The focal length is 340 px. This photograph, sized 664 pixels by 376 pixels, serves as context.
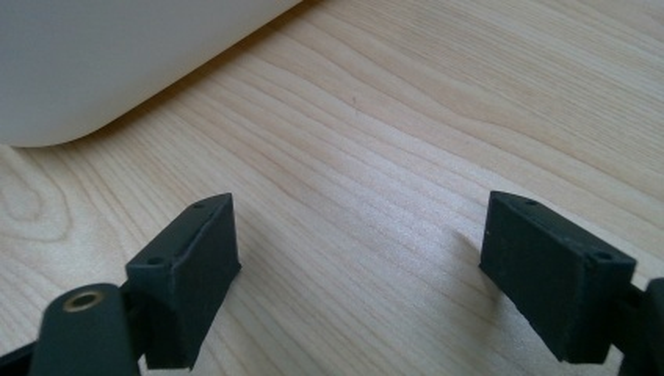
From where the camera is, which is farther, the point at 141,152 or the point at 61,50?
the point at 141,152

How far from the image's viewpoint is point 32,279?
10.3cm

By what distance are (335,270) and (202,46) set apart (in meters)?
0.10

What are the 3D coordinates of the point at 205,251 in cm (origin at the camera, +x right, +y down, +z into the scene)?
(-2.7, 1.4, 7.2)

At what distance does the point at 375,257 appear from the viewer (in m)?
0.11

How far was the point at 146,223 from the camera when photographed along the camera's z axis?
0.11 m

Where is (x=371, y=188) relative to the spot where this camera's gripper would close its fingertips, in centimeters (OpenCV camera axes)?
(0.5, -0.6, 0.8)

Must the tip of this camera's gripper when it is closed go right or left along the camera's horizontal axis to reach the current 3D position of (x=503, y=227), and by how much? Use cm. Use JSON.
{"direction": "right", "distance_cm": 3.2}

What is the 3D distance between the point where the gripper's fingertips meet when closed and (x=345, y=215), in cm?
0.6

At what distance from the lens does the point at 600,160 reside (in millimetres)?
126

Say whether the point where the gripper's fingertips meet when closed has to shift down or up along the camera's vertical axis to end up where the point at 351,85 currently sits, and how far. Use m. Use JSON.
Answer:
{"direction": "up", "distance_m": 0.050}

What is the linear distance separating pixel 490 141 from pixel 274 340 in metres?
0.10

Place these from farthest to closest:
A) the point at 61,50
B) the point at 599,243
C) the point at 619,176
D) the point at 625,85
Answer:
1. the point at 625,85
2. the point at 619,176
3. the point at 61,50
4. the point at 599,243

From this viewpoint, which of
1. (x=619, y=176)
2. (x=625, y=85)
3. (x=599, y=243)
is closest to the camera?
(x=599, y=243)

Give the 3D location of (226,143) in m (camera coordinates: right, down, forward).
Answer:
(-0.040, -0.017, 0.129)

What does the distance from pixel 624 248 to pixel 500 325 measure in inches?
2.03

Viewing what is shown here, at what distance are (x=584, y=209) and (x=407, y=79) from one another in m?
0.08

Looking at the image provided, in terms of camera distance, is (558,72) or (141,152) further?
(558,72)

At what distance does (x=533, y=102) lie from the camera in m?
0.14

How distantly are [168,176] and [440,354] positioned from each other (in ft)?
0.35

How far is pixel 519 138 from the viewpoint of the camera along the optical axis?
0.13m

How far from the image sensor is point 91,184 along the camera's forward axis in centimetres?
12.0

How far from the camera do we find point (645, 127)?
5.27 inches

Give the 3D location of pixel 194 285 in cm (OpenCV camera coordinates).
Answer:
(-2.7, 2.0, 6.7)

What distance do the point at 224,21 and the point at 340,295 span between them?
0.11m

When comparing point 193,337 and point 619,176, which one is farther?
point 619,176

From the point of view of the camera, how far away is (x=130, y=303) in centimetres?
6.1
